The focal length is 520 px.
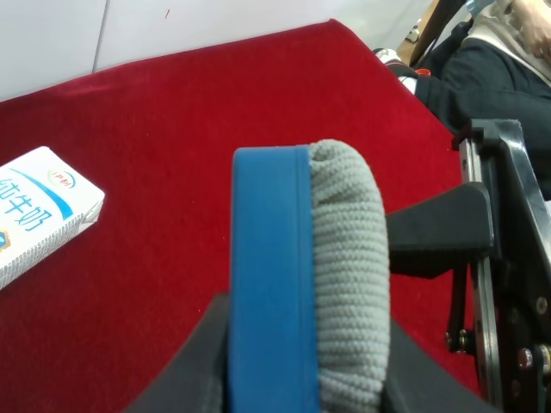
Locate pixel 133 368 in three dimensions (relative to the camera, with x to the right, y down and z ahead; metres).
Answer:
(-0.106, 0.118, 0.386)

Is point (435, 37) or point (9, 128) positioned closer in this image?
point (9, 128)

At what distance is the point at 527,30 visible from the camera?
108.6cm

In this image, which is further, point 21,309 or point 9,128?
point 9,128

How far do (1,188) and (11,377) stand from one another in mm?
131

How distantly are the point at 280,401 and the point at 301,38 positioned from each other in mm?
731

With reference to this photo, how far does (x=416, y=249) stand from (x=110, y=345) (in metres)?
0.288

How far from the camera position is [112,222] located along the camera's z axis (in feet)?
1.472

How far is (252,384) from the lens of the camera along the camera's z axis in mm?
81

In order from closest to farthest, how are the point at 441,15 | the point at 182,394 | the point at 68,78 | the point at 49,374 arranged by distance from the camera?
the point at 182,394
the point at 49,374
the point at 68,78
the point at 441,15

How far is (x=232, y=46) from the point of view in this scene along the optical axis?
67.1 centimetres

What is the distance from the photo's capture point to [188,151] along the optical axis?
53.5 centimetres

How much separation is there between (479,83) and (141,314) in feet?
2.789

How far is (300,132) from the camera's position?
2.076 ft

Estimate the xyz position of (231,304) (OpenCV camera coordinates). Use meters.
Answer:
(-0.008, 0.016, 0.086)

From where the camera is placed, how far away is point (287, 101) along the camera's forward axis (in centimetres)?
65.5

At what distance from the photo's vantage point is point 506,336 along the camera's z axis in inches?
6.93

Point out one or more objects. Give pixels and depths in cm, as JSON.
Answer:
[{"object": "carton", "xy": [43, 211], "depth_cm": 38.2}]
